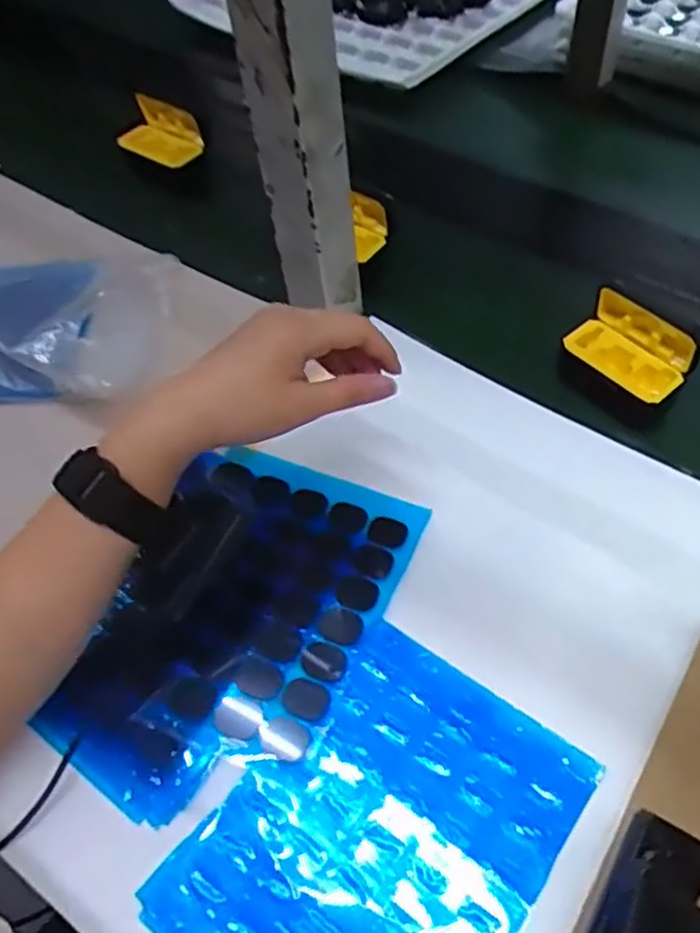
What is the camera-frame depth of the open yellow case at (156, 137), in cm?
68.8
